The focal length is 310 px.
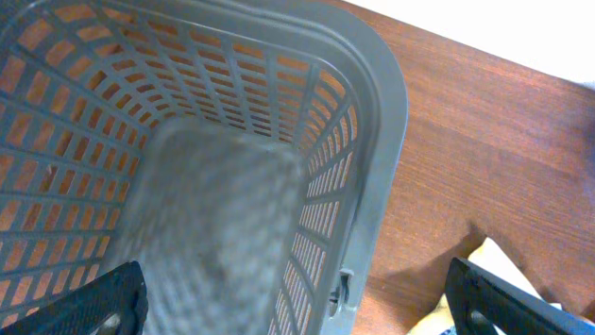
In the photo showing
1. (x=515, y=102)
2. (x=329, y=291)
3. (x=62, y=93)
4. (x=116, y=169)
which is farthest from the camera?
(x=515, y=102)

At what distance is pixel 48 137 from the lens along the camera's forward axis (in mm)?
289

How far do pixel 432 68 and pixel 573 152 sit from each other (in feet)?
0.835

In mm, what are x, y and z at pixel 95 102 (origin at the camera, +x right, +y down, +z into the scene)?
(-211, -68, 318)

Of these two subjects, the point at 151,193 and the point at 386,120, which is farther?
the point at 151,193

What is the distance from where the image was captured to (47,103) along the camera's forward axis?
27.1 centimetres

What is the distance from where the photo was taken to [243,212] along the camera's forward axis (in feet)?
1.384

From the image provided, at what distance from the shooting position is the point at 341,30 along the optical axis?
18.5cm

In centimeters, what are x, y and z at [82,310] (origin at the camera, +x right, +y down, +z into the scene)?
(-4.9, 3.2, 6.8)

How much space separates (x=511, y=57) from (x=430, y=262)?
35.9 centimetres

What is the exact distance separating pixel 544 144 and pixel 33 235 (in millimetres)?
672

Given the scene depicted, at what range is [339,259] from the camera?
0.169 metres

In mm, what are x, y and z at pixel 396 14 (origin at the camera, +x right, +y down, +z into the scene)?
(163, -252, 503)

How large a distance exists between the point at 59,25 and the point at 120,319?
0.883 ft

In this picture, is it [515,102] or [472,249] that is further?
[515,102]

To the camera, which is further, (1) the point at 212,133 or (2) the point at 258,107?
(1) the point at 212,133

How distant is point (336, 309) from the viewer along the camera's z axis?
0.167m

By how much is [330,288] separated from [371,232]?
0.039 meters

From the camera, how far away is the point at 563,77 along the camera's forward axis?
1.620ft

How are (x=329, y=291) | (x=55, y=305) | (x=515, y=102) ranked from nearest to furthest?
(x=55, y=305)
(x=329, y=291)
(x=515, y=102)

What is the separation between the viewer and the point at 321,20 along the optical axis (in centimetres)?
18.6

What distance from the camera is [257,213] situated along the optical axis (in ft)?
1.384

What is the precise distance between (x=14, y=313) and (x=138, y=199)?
0.171 metres
